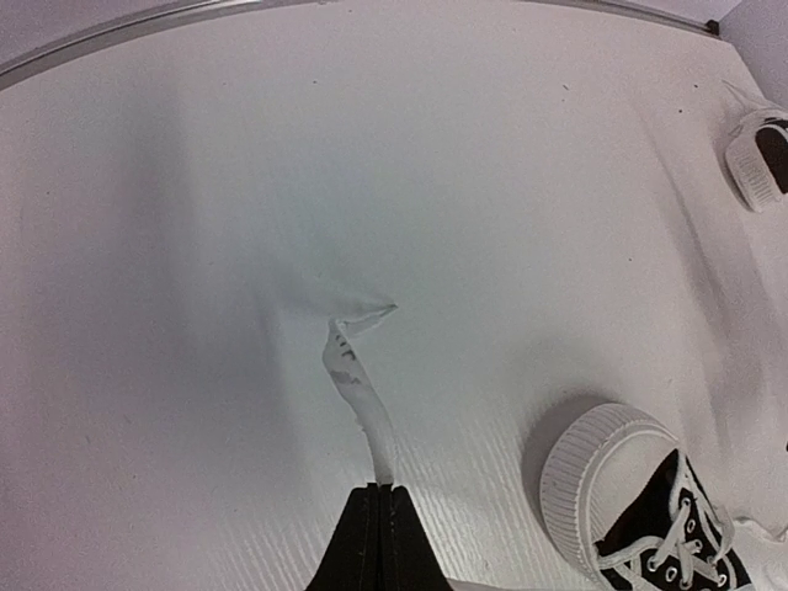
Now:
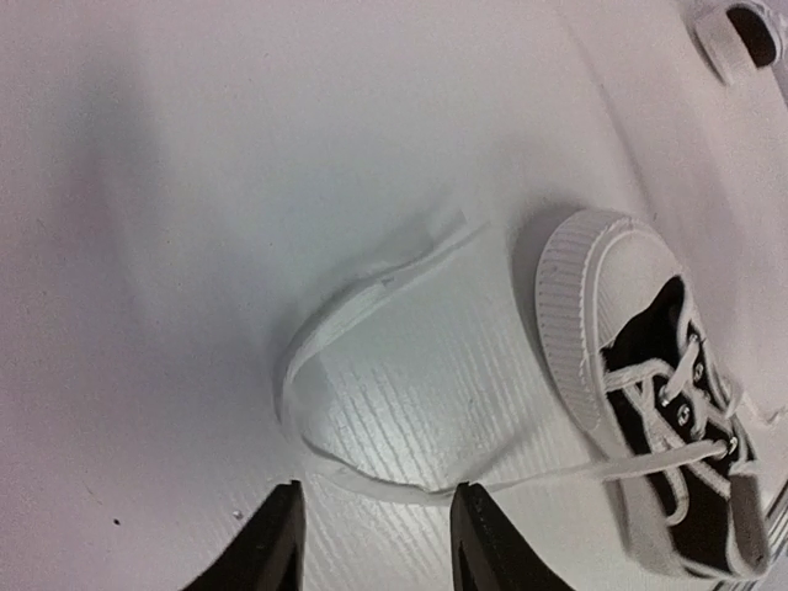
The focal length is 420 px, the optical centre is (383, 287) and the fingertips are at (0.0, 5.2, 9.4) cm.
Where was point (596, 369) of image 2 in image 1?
[591, 556]
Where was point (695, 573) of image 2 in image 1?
out of view
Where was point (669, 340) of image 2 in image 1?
[660, 517]
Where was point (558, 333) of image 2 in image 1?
[558, 529]
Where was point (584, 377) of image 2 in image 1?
[581, 559]
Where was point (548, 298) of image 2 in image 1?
[549, 505]
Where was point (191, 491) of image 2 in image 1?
out of view
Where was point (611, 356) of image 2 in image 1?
[602, 545]
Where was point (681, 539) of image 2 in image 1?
out of view
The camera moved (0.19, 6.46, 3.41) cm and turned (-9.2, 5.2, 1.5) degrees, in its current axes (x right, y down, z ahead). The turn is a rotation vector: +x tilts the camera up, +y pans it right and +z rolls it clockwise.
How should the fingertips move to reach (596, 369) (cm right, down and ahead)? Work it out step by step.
Match in image 1: (591, 556)
Lens distortion: too large to triangulate
Depth by eye ≈ 15.5 cm
Right of the camera ≈ 8.7 cm
Down from the camera ≈ 3.4 cm
Offset = (right, down, depth) - fingertips = (8.7, 3.4, 15.5) - (0.0, 5.2, 9.4) = (8.7, -1.8, 6.1) cm
Between the fingers? no
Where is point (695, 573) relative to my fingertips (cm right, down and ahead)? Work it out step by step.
Match in image 1: out of view, so can't triangulate
Depth by eye ≈ 15.2 cm
Right of the camera ≈ 17.6 cm
Down from the camera ≈ 16.1 cm
Offset = (right, down, depth) - fingertips = (17.6, 16.1, 15.2) - (0.0, 5.2, 9.4) = (17.6, 10.9, 5.8) cm
Between the fingers? no
